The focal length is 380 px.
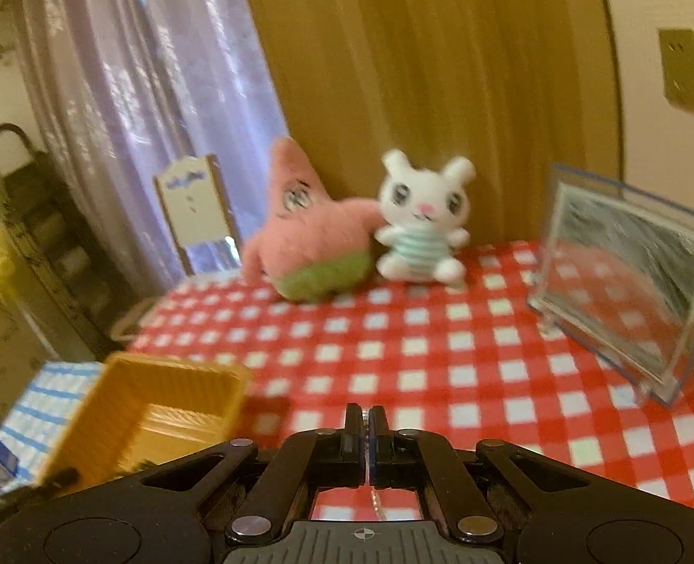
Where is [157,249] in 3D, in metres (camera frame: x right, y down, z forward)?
(-0.996, -0.189, 1.862)

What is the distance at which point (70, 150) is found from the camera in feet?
5.484

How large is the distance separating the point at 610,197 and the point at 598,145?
23.5 cm

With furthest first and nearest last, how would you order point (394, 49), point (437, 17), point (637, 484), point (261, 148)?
point (261, 148) > point (394, 49) > point (437, 17) > point (637, 484)

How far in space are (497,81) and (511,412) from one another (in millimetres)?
429

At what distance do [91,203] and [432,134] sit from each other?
208.2 cm

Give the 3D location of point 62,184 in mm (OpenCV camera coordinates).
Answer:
(-1723, -640, 1826)

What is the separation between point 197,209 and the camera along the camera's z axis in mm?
1580

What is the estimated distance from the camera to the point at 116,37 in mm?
1276

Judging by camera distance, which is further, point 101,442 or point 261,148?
point 261,148

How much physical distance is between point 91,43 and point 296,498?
7.019 feet

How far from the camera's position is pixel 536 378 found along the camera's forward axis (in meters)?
0.351

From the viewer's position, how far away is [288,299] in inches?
24.57

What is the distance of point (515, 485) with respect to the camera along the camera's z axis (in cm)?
6.2

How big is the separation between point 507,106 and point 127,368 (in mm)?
623

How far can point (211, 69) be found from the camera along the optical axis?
1.346 meters

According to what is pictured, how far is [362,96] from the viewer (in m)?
0.516

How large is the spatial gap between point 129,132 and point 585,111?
1824 mm

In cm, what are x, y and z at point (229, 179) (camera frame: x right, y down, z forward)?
(-50.0, -44.2, 156.3)

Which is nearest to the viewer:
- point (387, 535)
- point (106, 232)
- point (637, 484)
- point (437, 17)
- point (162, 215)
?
point (387, 535)

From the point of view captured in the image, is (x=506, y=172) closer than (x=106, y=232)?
Yes

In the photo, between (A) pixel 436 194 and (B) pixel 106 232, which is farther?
(B) pixel 106 232

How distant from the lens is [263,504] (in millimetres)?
59
